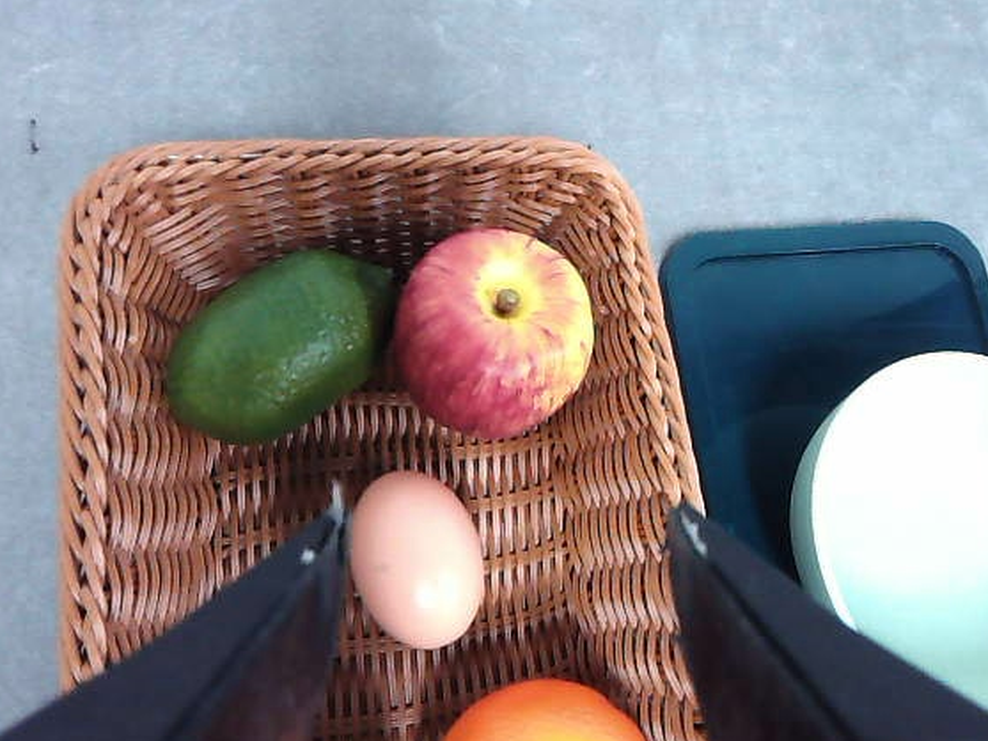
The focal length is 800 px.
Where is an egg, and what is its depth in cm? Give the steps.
Position in the image: (414, 538)
Opposite edges: (416, 472), (416, 647)
Span in the image = 647 - 472 = 175 px
Actual span ≈ 5.7 cm
Distance = focal length * actual span / span in the image = 800 * 5.7 / 175 = 26.1 cm
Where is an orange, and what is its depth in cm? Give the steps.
Position in the image: (543, 720)
Opposite edges: (456, 721), (634, 721)
Span in the image = 634 - 456 = 178 px
Actual span ≈ 5.6 cm
Distance = focal length * actual span / span in the image = 800 * 5.6 / 178 = 25.2 cm
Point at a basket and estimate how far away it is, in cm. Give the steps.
Position in the image: (172, 511)
Opposite edges: (62, 451), (690, 451)
Span in the image = 690 - 62 = 628 px
Actual span ≈ 20.0 cm
Distance = focal length * actual span / span in the image = 800 * 20.0 / 628 = 25.5 cm
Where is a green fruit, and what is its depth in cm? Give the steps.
Position in the image: (295, 334)
Opposite edges: (176, 416), (389, 272)
Span in the image = sqrt((389 - 176)^2 + (416 - 272)^2) = 257 px
Actual span ≈ 8.6 cm
Distance = focal length * actual span / span in the image = 800 * 8.6 / 257 = 26.8 cm
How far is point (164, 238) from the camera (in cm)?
28.8
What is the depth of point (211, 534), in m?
0.291
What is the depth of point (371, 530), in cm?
26.8
